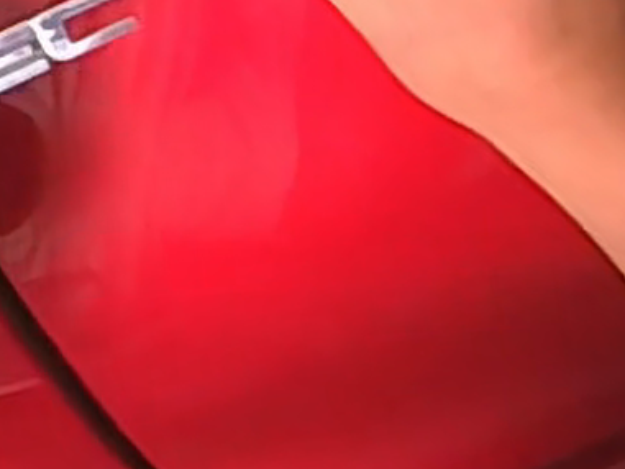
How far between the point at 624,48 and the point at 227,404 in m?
0.433

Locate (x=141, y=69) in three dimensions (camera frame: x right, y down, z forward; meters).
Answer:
(-0.091, -0.087, 0.650)

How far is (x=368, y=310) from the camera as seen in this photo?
2.264 feet

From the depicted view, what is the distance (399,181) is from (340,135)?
4.1 centimetres

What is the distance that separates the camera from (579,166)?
13.48 inches

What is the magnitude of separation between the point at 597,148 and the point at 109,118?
37.4 cm

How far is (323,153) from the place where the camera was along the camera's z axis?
656 millimetres

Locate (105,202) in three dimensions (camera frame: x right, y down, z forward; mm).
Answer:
(-114, -17, 673)

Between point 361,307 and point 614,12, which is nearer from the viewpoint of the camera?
point 614,12

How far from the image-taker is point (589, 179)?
0.342 meters

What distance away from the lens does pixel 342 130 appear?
64.7cm

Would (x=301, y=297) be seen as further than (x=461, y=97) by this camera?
Yes

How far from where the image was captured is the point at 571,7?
0.321m

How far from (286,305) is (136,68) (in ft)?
0.518

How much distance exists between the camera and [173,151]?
66.7 centimetres

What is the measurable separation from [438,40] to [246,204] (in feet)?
1.162

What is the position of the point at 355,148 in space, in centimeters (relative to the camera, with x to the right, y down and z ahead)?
(2.3, -4.6, 65.0)

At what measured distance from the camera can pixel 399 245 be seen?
26.40 inches

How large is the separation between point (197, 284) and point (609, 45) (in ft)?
1.306

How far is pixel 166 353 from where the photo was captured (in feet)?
2.312
